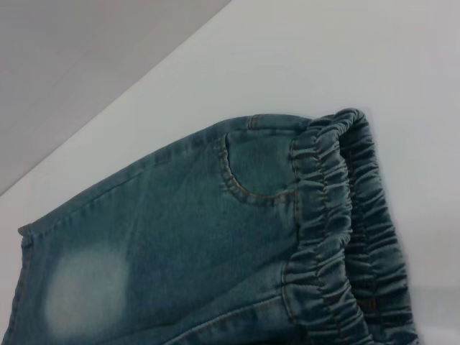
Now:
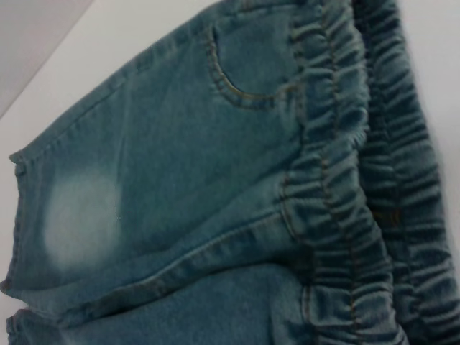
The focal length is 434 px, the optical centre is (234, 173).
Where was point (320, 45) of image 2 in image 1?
[313, 165]
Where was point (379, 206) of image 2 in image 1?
[360, 295]
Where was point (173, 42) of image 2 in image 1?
[189, 145]
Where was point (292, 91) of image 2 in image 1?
[291, 196]
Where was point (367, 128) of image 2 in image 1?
[351, 231]
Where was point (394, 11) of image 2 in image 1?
[370, 144]
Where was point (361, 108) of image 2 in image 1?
[346, 216]
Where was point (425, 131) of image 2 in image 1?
[394, 237]
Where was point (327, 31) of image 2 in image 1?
[319, 156]
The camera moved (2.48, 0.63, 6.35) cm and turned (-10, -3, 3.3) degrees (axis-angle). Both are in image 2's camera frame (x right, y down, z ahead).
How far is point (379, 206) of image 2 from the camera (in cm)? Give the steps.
Match in image 1: (360, 295)
Lens distortion: small
With the camera's turn undone = (360, 295) rotated by (10, 3, -3.3) degrees = (385, 210)
Disparity in x = 385 - 379 = 6 px, too small to triangulate
Estimated depth ~ 22.3 cm
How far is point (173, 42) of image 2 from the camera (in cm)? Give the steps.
Match in image 1: (189, 145)
Lens distortion: small
With the camera's turn undone = (189, 145) rotated by (10, 3, -3.3) degrees = (207, 70)
Disparity in x = 207 - 173 = 34 px
Pixels from centre = 207 - 234 = -27 px
Depth = (focal length * move right - pixels from centre * move ahead) / disparity = (434 * 2.48 - (-27) * 6.35) / 34 = (1076.32 - (-171.45)) / 34 = 1247.77 / 34 = 36.7 cm
